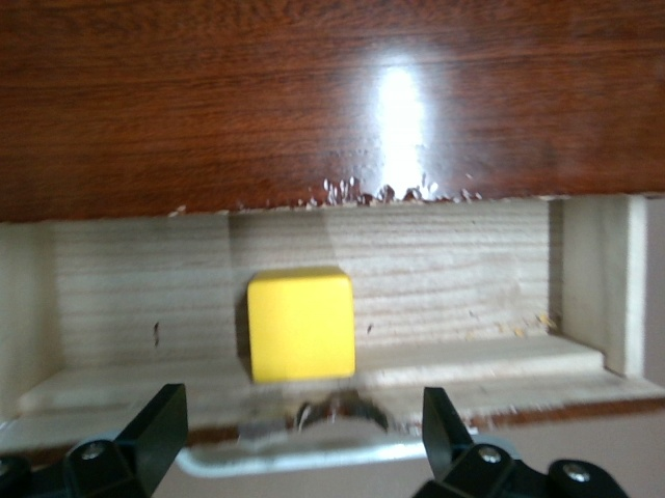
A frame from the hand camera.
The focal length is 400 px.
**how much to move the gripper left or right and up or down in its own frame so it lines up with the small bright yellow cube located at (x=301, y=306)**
Aligning the claw with the small bright yellow cube located at (x=301, y=306) in gripper coordinates takes 5 millimetres to the left and 30 millimetres up.

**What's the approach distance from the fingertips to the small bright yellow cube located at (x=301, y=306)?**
The small bright yellow cube located at (x=301, y=306) is 29 millimetres ahead.

